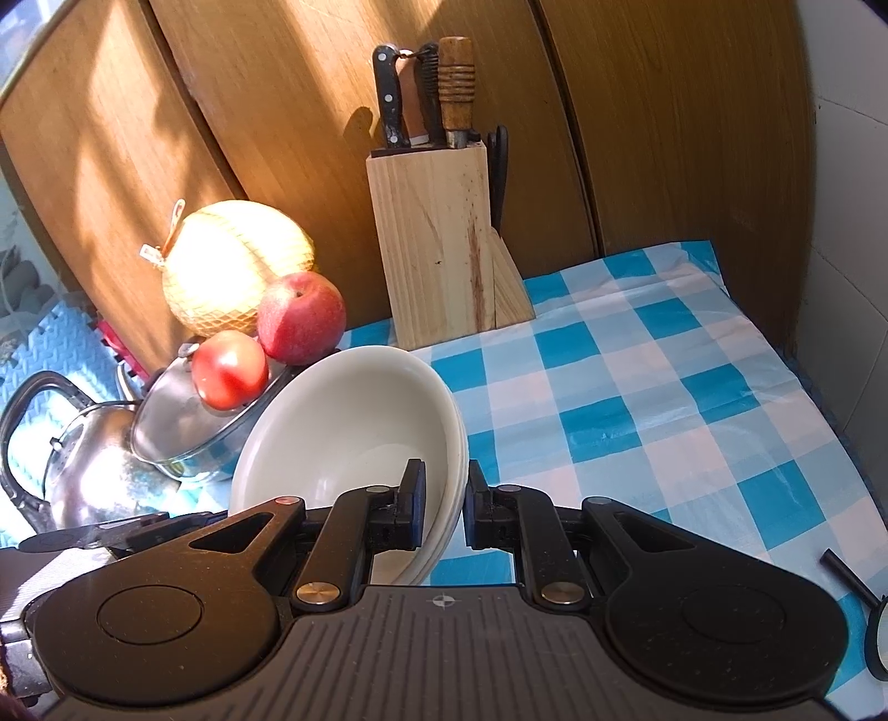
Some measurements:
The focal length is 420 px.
> Which is at a greater distance from the camera, the knife block or the bowl? Return JSON.
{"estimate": "knife block"}
> How far should the jaws open to grab the knife block, in m? Return JSON.
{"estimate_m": 0.114}
